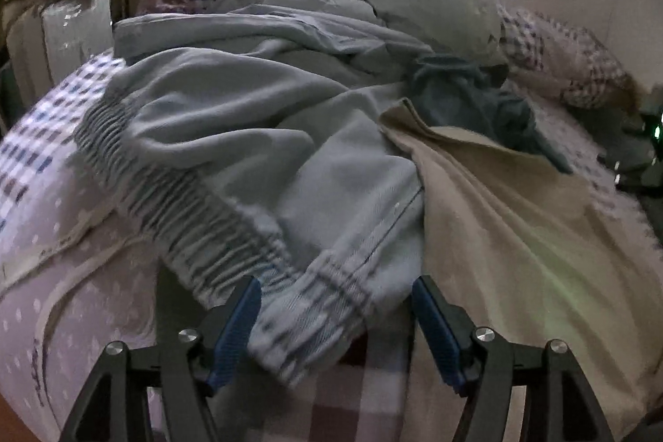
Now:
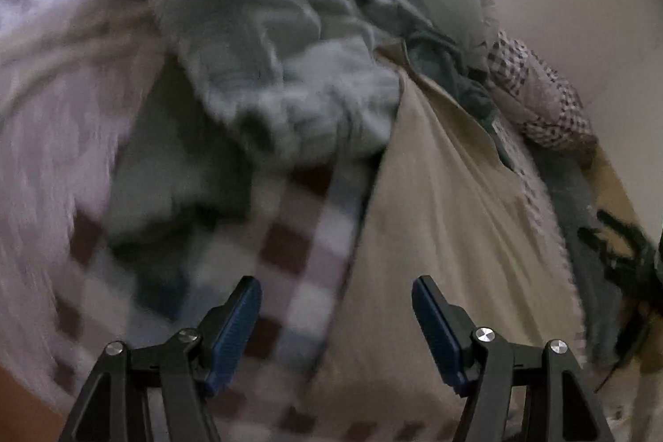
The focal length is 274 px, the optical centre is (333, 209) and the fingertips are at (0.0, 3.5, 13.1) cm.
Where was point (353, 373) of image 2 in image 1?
out of view
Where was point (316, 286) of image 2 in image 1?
out of view
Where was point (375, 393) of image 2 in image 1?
out of view
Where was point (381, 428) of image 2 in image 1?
out of view
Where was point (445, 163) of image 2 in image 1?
[494, 245]
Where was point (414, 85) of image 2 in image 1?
[438, 155]
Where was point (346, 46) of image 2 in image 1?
[346, 136]
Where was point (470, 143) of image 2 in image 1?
[519, 171]
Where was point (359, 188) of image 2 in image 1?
[402, 332]
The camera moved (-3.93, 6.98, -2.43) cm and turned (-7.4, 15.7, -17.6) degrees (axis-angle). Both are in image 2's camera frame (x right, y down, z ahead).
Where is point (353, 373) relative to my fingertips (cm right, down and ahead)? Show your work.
Match in image 1: out of view, so can't triangulate
Estimated depth ≈ 13.4 cm
Right of the camera ≈ 1.1 cm
Down from the camera ≈ 9.2 cm
Offset = (right, down, depth) − fingertips = (1.1, 9.2, 13.4) − (0.0, 3.5, 13.1) = (1.1, 5.7, 0.3) cm
Would the fingertips close on that exact spot? no
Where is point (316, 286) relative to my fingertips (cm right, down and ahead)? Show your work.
Match in image 1: out of view, so can't triangulate
Estimated depth ≈ 14.3 cm
Right of the camera = (x − centre x) × depth ÷ focal length = (316 − 333) × 14.3 ÷ 274 = -0.9 cm
Down from the camera = (y − centre y) × depth ÷ focal length = (286 − 209) × 14.3 ÷ 274 = 4.0 cm
Offset = (right, down, depth) − fingertips = (-0.9, 4.0, 14.3) − (0.0, 3.5, 13.1) = (-0.9, 0.5, 1.2) cm
Would the fingertips close on that exact spot? maybe
